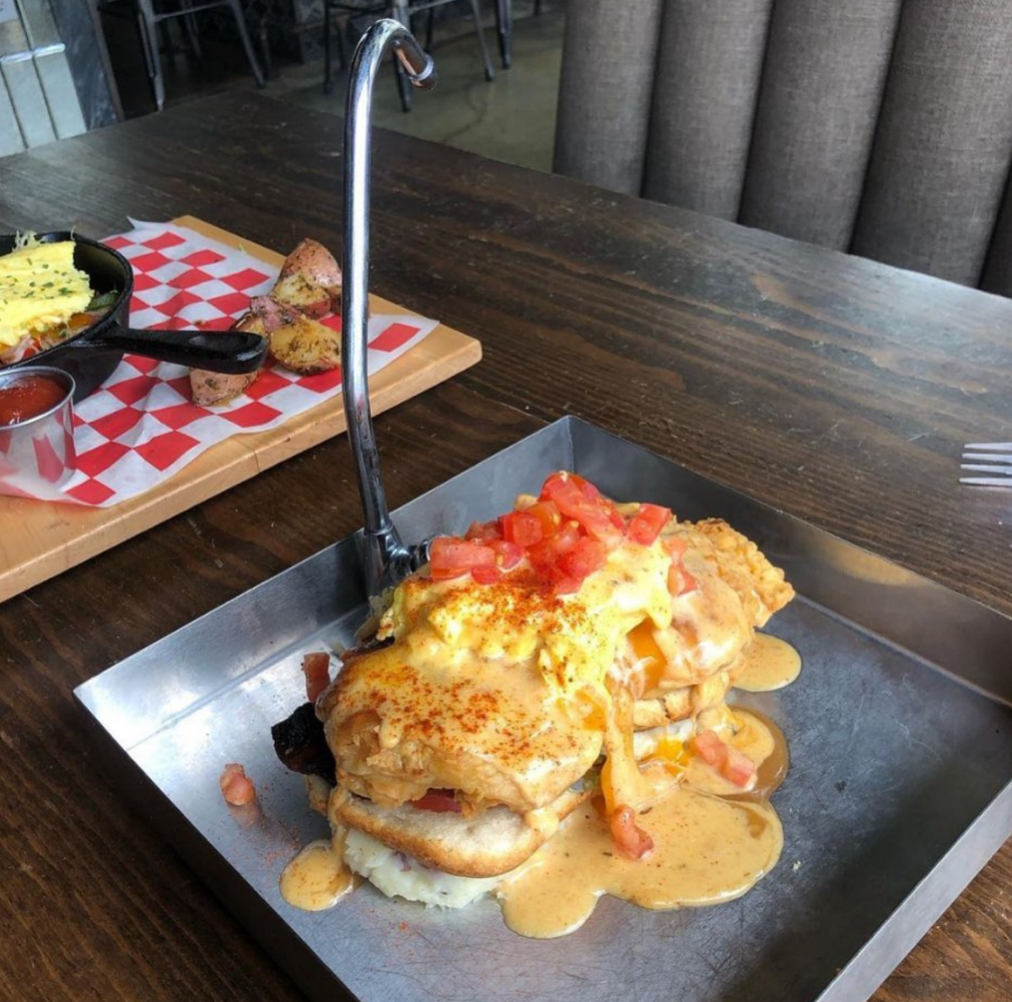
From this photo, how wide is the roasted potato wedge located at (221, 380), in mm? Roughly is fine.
In reality, the roasted potato wedge located at (221, 380) is 33 mm wide.
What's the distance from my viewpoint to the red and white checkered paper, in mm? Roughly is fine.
The red and white checkered paper appears at a camera distance of 918 mm.
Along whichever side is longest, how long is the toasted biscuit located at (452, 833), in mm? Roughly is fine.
The real-world length of the toasted biscuit located at (452, 833) comes to approximately 84 mm.
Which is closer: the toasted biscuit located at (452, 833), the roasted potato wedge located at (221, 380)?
When the toasted biscuit located at (452, 833) and the roasted potato wedge located at (221, 380) are compared by distance to the camera, the closer is the toasted biscuit.
